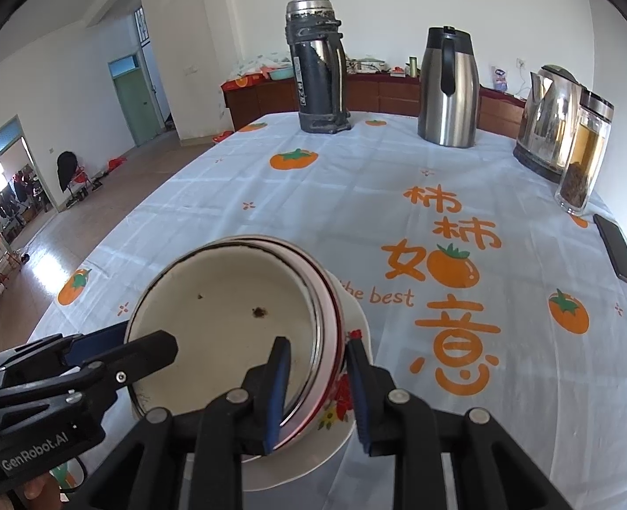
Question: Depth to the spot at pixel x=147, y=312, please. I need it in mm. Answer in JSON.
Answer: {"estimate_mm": 128}

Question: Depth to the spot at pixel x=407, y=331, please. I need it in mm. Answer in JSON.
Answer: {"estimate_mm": 200}

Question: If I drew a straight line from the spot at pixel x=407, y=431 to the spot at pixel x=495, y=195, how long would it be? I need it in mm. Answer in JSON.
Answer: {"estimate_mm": 390}

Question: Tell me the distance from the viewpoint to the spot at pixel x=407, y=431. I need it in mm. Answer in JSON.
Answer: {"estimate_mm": 57}

